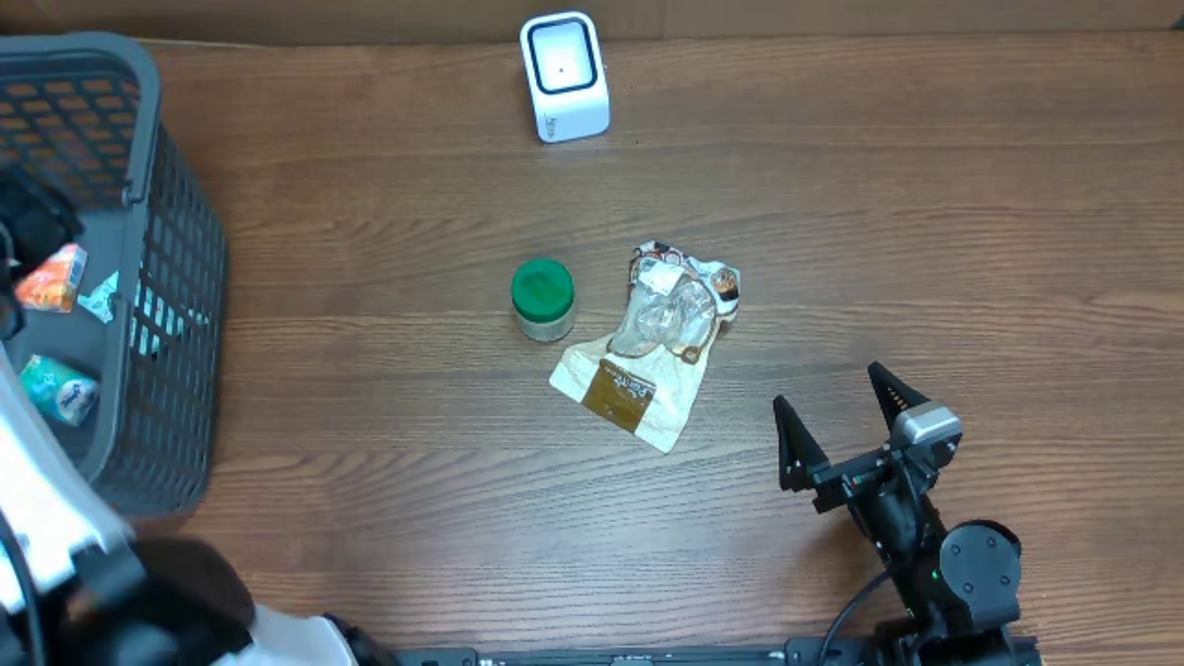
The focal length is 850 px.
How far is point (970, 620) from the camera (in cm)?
58.4
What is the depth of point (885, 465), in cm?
68.1
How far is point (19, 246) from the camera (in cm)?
58.6
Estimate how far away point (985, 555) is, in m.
0.591
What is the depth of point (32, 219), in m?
0.593
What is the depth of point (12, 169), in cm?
60.7
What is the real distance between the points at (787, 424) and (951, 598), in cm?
18.5
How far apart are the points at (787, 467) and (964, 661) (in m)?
0.196
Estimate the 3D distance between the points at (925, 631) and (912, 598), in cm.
2.7
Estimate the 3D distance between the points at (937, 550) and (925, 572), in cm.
2.8
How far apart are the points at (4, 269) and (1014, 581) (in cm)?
72.2
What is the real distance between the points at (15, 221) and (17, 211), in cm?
0.7
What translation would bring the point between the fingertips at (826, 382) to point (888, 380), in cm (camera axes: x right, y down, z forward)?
5.3, -0.2, -0.8
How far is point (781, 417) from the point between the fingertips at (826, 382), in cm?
5.4
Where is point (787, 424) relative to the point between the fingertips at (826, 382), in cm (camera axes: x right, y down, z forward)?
-4.1, 3.4, -2.8
